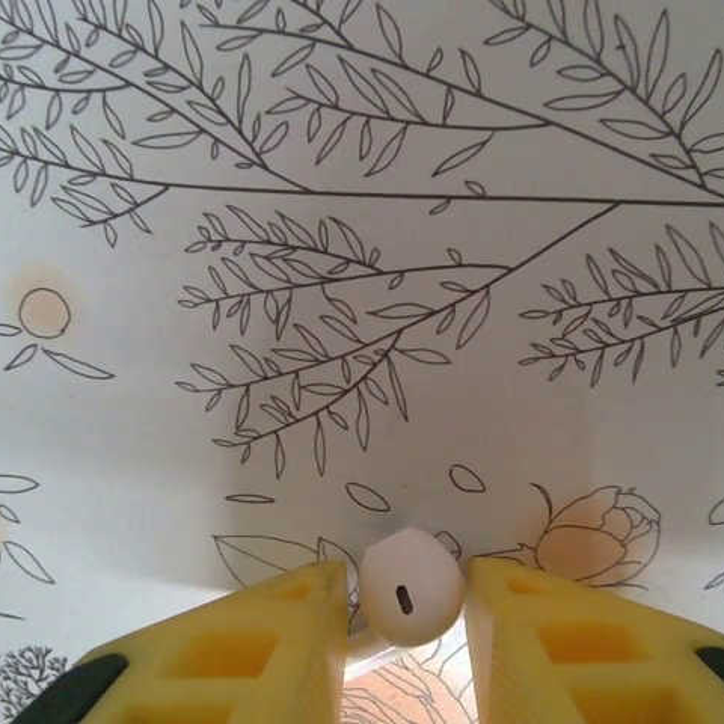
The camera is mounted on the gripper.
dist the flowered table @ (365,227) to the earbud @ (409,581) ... 51 mm
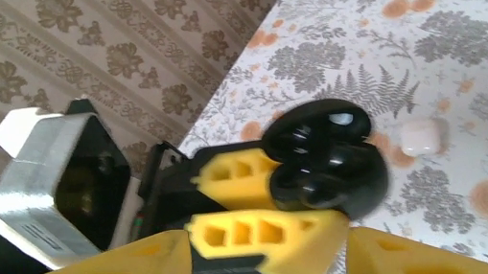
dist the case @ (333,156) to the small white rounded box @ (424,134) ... 330 mm
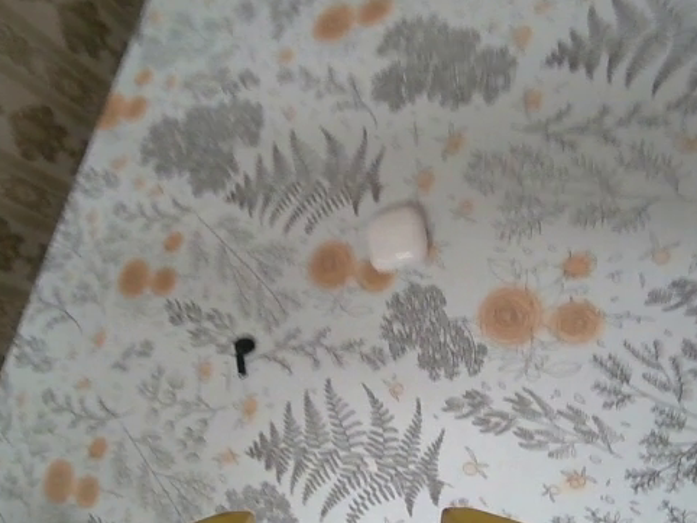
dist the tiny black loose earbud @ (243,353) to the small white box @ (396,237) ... 157 mm
